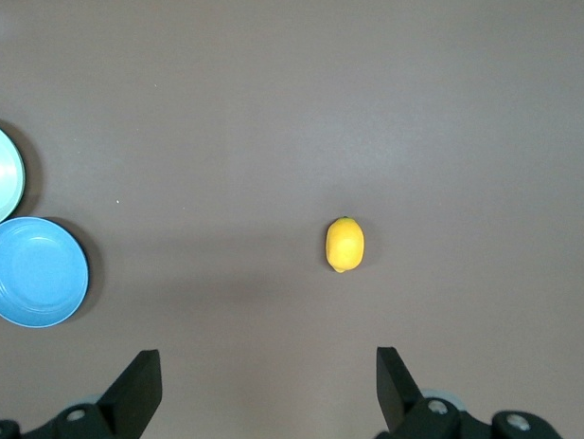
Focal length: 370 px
The estimated depth of the blue plate near x=33, y=273 from the camera is 65.2 cm.
Between the surface at x=456, y=424 and the surface at x=312, y=128, the one that lies farther from the camera is the surface at x=312, y=128.
The camera is separated from the surface at x=8, y=375 by 68.6 cm.
The distance between the lens and the surface at x=107, y=150 is 63.3 cm.
The camera depth at the surface at x=174, y=190 is 63.7 cm.
